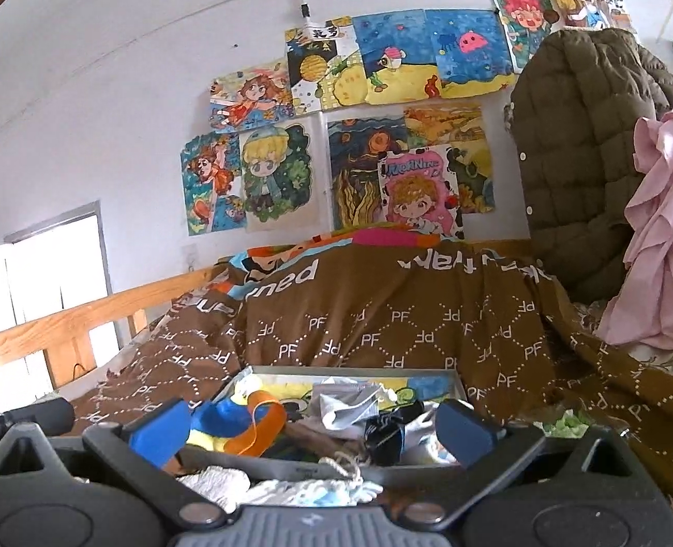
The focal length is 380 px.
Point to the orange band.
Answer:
(265,427)

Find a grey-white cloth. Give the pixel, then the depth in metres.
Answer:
(345, 407), 0.392 metres

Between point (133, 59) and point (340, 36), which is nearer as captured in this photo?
point (340, 36)

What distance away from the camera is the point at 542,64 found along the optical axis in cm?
74.4

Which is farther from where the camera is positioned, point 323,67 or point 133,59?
point 133,59

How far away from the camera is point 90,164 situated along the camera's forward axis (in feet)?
4.81

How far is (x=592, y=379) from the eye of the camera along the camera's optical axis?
44.8 cm

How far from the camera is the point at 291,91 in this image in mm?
1241

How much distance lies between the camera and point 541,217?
847mm

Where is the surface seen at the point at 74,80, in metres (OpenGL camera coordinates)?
(-1.300, 1.031, -1.436)

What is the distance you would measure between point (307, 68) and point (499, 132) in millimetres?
688

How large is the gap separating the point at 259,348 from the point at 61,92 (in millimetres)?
1859

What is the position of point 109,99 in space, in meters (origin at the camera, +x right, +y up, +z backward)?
(-1.015, 0.827, -1.403)

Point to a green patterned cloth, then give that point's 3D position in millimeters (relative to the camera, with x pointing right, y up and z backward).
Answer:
[567,420], at (255, -152, -339)

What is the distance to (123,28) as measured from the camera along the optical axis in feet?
4.37

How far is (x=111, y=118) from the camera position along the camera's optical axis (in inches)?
55.58

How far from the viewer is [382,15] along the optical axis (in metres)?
1.15

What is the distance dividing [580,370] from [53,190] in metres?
2.18

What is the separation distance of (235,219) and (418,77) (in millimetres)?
815

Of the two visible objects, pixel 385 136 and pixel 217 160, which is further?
pixel 217 160
